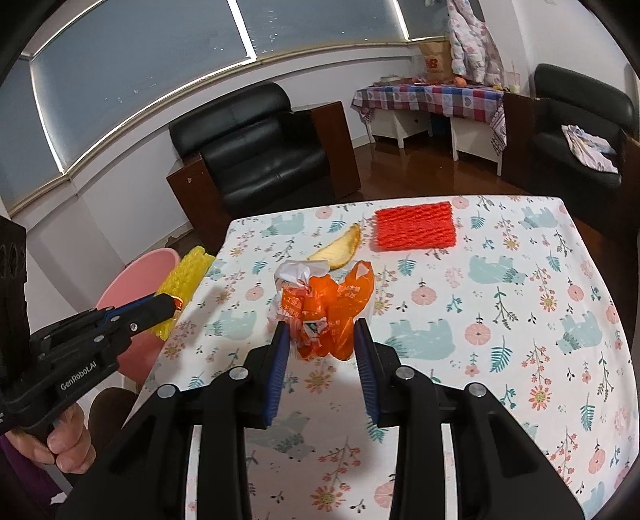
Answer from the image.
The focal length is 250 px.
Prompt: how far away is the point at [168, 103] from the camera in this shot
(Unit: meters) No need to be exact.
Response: 1.13 m

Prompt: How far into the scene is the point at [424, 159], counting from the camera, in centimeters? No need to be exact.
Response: 156 cm

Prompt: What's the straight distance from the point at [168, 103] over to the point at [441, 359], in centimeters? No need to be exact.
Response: 185 cm

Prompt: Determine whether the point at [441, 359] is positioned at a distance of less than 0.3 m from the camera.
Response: yes

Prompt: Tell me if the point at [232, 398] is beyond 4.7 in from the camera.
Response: no

